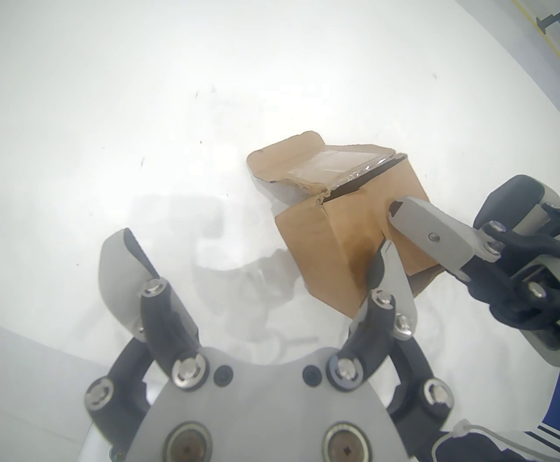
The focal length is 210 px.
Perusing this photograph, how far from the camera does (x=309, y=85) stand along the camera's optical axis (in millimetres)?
212

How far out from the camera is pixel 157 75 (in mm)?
178

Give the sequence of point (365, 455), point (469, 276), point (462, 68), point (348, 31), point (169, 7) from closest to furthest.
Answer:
1. point (365, 455)
2. point (469, 276)
3. point (169, 7)
4. point (348, 31)
5. point (462, 68)

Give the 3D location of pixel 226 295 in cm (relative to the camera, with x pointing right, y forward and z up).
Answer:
(-3.9, 18.0, -5.6)

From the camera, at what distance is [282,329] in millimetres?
190

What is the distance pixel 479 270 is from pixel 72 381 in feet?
0.920

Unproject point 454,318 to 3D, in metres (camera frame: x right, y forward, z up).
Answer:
(0.220, 0.239, -0.106)

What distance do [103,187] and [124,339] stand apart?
0.403ft

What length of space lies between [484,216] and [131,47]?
13.50 inches

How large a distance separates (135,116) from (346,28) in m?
0.251

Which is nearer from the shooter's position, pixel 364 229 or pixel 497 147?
pixel 364 229

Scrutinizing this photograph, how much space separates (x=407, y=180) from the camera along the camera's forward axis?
13.8 cm

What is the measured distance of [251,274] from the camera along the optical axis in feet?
0.611

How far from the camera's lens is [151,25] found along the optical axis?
0.586 feet

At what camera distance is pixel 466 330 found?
0.795 ft

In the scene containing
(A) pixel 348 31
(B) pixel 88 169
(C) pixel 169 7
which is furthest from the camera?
(A) pixel 348 31

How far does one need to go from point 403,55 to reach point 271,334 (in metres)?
0.361

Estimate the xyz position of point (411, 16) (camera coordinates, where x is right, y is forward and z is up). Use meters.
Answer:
(0.191, 0.255, 0.292)

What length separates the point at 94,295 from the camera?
15.8 centimetres

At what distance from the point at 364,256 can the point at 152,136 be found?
189mm

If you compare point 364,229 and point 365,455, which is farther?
point 364,229

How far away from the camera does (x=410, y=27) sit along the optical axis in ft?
0.830

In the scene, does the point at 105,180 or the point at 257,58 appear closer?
the point at 105,180
